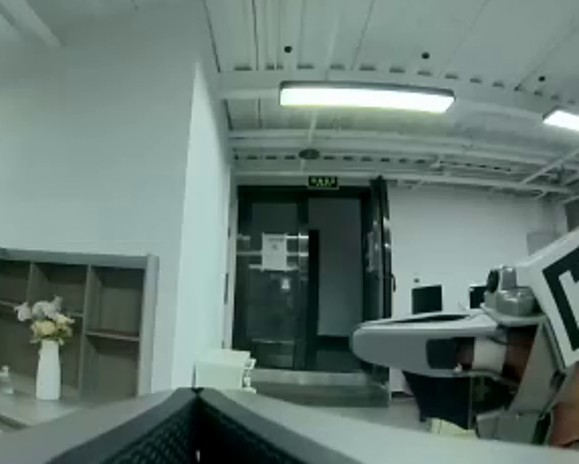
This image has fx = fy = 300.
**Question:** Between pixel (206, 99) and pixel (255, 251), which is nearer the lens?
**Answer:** pixel (206, 99)

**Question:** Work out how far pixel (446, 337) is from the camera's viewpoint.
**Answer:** ~0.20m

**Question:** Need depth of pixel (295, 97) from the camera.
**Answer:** ~1.88m

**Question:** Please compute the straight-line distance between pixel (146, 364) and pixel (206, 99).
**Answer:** ~1.46m

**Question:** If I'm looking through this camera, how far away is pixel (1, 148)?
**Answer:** ~1.20m

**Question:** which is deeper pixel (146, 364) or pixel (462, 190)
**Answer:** pixel (462, 190)

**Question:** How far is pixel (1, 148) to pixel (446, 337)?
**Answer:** ~2.06m

